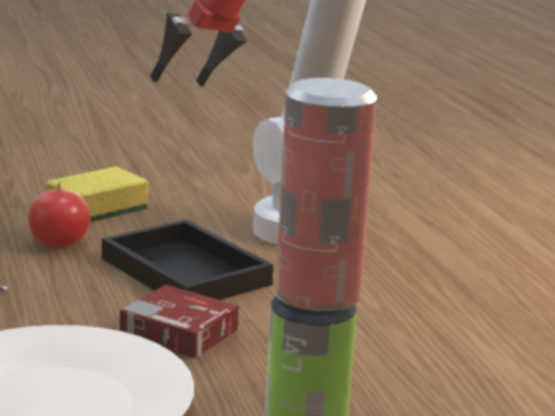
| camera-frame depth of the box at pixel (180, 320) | 112.9 centimeters |
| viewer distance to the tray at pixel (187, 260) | 132.7 centimeters |
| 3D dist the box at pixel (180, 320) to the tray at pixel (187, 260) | 20.3 centimeters |
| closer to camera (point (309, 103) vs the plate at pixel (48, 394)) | point (309, 103) |
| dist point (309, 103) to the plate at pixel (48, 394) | 45.9 centimeters |
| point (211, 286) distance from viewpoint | 122.7 centimeters |
